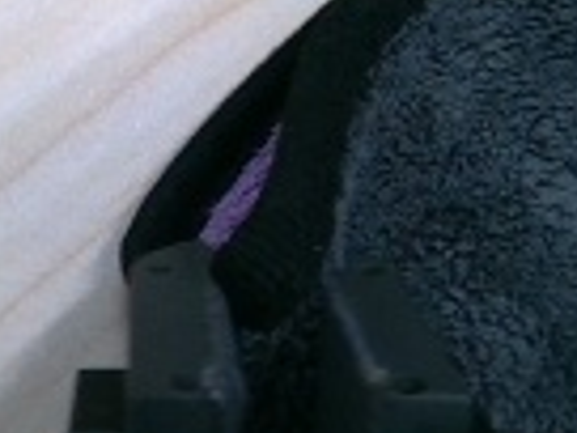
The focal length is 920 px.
1. Between point (540, 341) and point (273, 78), which is further from where the shot was taken?
Point (273, 78)
2. Between point (167, 87) and point (188, 235), which is further from where the shot was taken?
Point (167, 87)
3. Estimate the camera's range to point (282, 112). No need to be exact. Write numbers in words.
Twelve centimetres
4. I need to know if point (371, 150) is closer than 20 centimetres to the camera. Answer yes or no.
Yes
5. Depth of point (311, 269) from the viewer? No need to be exact. Write numbers in words.
Ten centimetres
6. Determine the distance from point (188, 235) to point (540, 341). No need to be exact. Write numbers in words.
Four centimetres
